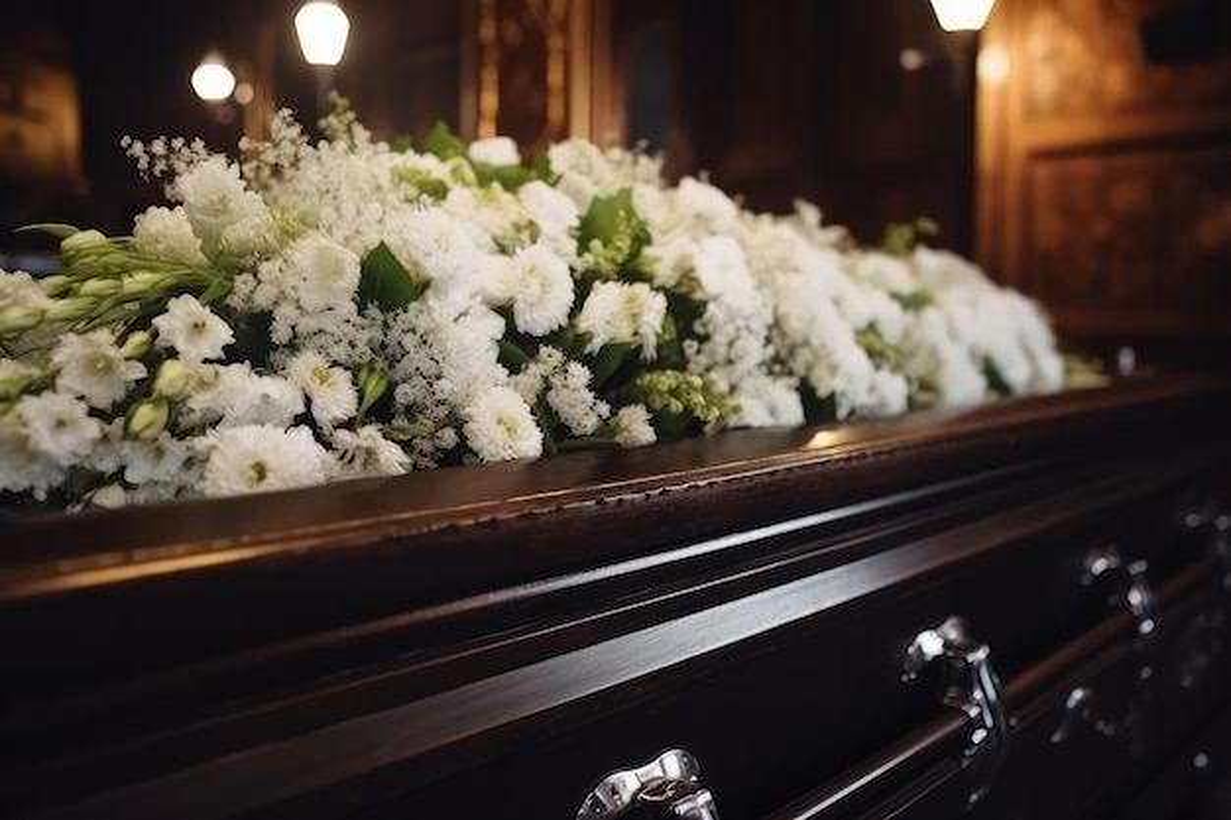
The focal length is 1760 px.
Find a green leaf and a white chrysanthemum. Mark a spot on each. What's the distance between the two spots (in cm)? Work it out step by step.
Green leaf: pixel (614, 231), depth ~ 141.5 cm
White chrysanthemum: pixel (260, 459), depth ~ 105.0 cm
Difference across the image ~ 27.3 cm
Depth difference = 141.5 - 105.0 = 36.5 cm
Straight-line distance = sqrt(difference across the image**2 + depth difference**2) = sqrt(27.3**2 + 36.5**2) = 45.6 cm
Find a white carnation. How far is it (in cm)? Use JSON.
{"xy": [622, 315], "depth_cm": 130.2}
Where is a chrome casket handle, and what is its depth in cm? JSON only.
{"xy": [966, 695], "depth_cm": 130.2}
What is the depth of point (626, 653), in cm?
104.5
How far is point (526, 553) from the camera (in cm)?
96.6
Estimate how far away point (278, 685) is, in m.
0.890
